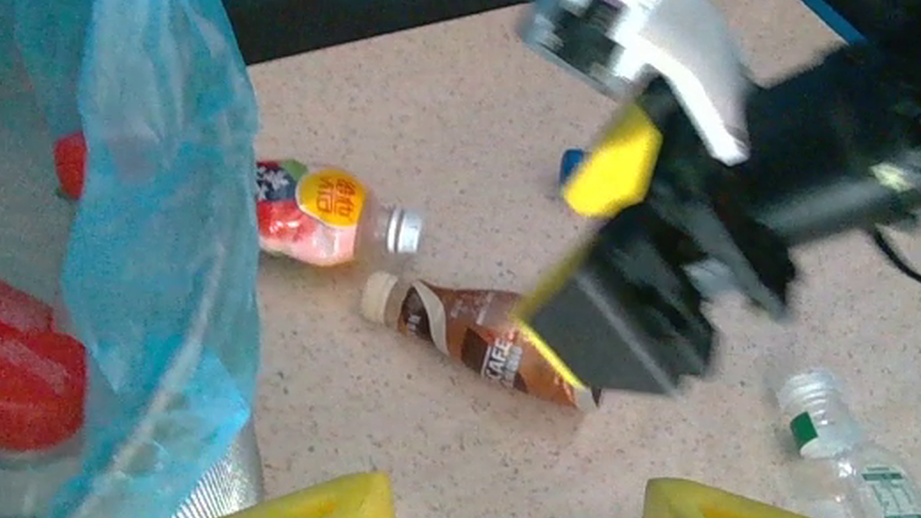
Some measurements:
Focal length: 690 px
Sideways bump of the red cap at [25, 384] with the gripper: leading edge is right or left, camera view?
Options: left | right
left

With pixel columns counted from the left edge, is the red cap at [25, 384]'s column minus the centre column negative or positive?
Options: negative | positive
negative

